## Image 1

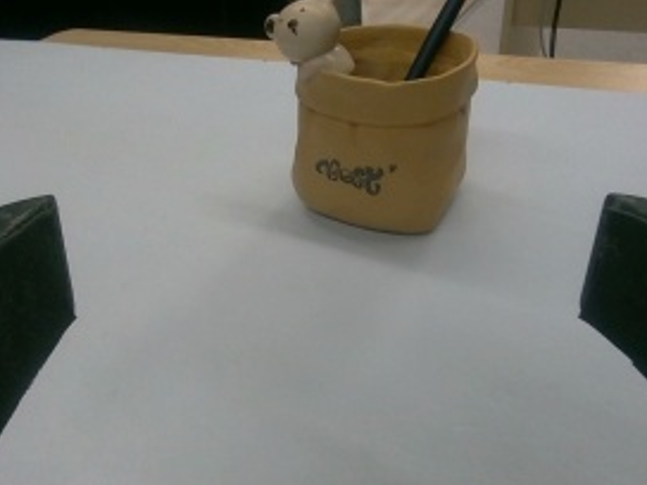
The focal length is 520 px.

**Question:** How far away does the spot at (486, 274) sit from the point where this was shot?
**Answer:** about 21.9 centimetres

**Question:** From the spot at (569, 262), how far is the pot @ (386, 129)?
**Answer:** about 9.4 centimetres

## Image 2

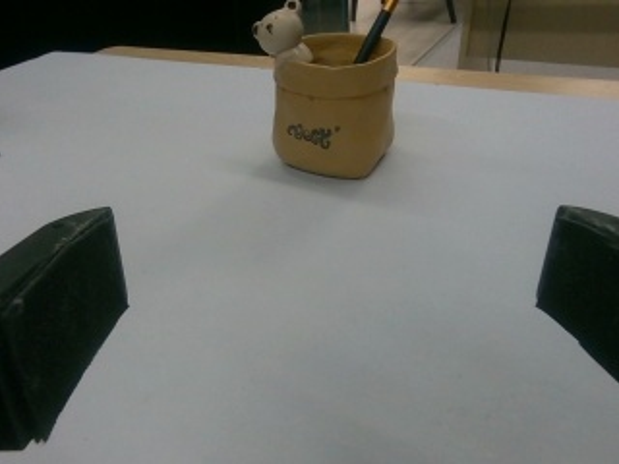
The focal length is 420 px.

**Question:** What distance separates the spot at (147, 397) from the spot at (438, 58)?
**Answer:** about 259.9 centimetres

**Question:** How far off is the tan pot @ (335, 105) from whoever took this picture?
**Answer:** about 25.2 centimetres

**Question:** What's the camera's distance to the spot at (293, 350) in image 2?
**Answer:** about 18.2 centimetres

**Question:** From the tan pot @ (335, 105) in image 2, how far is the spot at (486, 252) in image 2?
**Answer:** about 12.0 centimetres

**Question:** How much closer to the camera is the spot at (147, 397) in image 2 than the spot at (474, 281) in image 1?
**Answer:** 4.5 centimetres

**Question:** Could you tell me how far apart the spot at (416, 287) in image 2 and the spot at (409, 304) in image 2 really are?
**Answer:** about 1.2 centimetres

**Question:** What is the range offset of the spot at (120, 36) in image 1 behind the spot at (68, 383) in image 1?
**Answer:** about 42.1 centimetres

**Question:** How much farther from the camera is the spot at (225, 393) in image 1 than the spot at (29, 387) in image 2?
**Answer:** 12.5 centimetres

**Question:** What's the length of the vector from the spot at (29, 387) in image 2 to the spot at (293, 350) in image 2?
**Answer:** about 13.0 centimetres

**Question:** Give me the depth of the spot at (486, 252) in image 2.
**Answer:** about 21.6 centimetres

